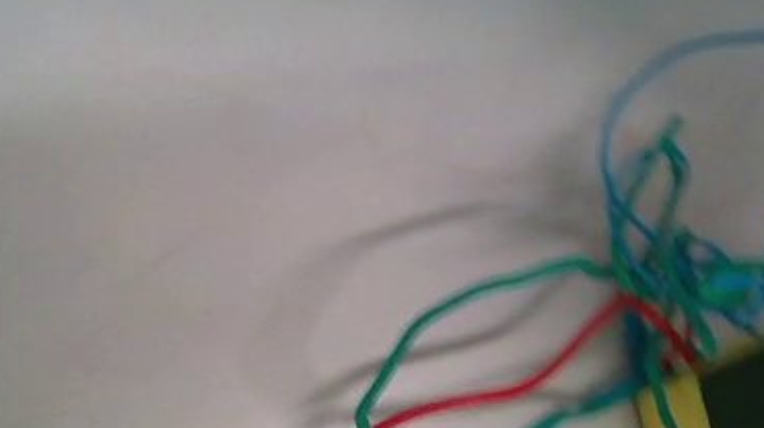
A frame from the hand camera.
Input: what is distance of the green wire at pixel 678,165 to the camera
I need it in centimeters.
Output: ~27.2cm
